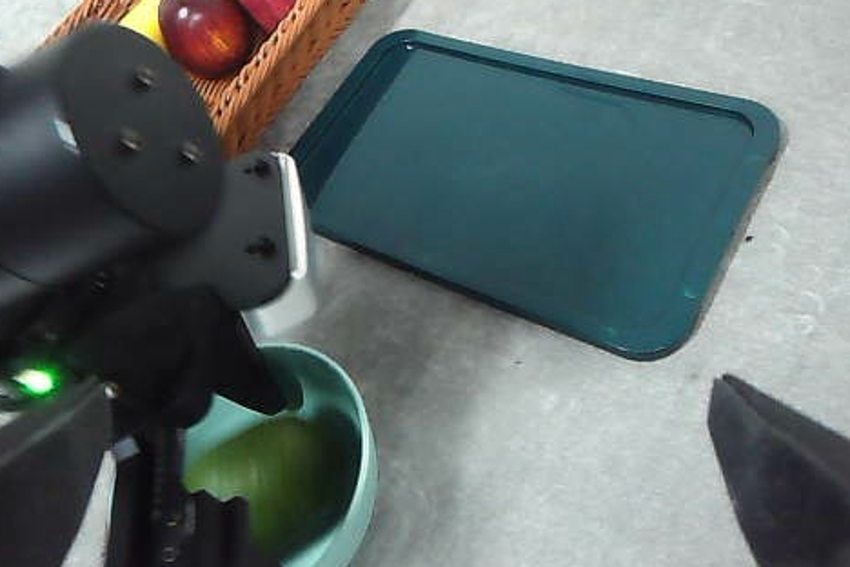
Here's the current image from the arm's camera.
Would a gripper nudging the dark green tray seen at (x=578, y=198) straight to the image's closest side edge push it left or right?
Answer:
right
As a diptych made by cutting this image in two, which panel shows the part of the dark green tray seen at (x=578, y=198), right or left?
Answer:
right
